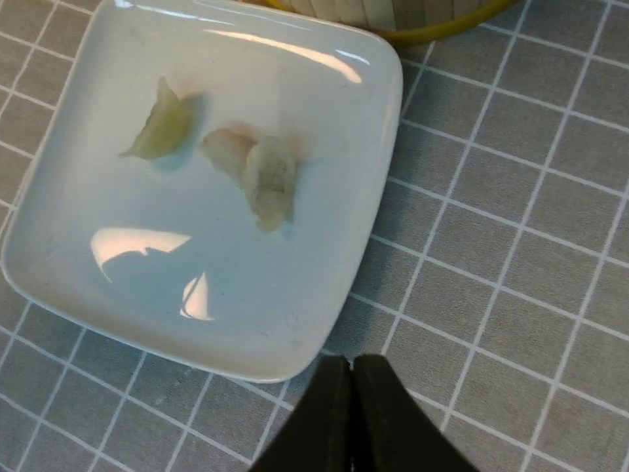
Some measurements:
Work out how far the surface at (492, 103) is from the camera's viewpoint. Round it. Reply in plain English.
The depth of the surface at (492, 103) is 38 cm.
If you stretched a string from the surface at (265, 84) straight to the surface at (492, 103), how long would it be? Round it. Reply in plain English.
As the crow flies, the surface at (265, 84) to the surface at (492, 103) is 15 cm.
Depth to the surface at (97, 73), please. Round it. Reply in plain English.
The estimated depth of the surface at (97, 73) from the camera is 43 cm.
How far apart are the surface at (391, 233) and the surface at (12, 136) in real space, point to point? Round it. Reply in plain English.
Going straight from the surface at (391, 233) to the surface at (12, 136) covers 29 cm.
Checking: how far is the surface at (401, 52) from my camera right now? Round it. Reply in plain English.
The surface at (401, 52) lies at roughly 40 cm from the camera.
